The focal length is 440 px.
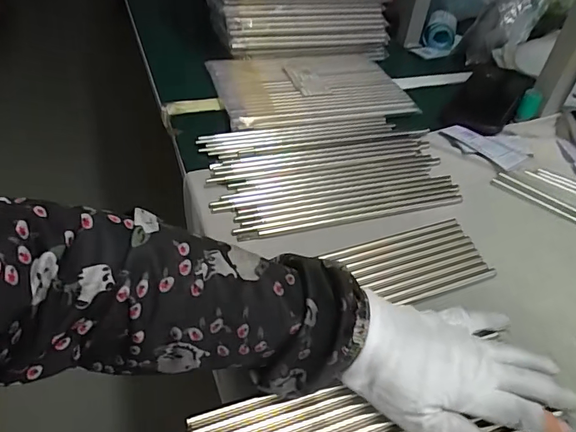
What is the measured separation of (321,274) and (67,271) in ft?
0.469

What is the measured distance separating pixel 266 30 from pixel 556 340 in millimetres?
535

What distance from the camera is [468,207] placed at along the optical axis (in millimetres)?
456

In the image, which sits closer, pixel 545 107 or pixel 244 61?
pixel 545 107

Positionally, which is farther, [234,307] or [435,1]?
[435,1]

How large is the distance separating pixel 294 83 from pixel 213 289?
0.388m

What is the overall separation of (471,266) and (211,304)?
0.255 m

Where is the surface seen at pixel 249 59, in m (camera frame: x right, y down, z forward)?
(-0.058, -0.232, 0.653)

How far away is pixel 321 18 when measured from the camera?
672 mm

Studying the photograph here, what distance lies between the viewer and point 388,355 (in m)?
0.270

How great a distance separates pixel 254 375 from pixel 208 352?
4.7cm

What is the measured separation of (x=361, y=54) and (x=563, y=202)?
0.387 m

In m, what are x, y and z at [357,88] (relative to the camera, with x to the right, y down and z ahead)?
(0.095, -0.176, 0.605)

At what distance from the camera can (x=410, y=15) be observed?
758 millimetres

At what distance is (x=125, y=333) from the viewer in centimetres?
24.5

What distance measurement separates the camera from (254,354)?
260mm

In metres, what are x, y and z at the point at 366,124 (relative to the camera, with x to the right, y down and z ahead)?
(0.101, -0.117, 0.562)

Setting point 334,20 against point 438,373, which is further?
point 334,20

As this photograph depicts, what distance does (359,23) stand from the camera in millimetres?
687

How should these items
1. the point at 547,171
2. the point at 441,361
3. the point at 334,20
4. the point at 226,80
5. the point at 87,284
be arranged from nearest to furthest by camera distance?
the point at 87,284, the point at 441,361, the point at 547,171, the point at 226,80, the point at 334,20

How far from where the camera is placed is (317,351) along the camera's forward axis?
262 mm

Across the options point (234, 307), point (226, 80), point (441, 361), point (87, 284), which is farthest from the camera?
point (226, 80)

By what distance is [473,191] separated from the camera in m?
0.478
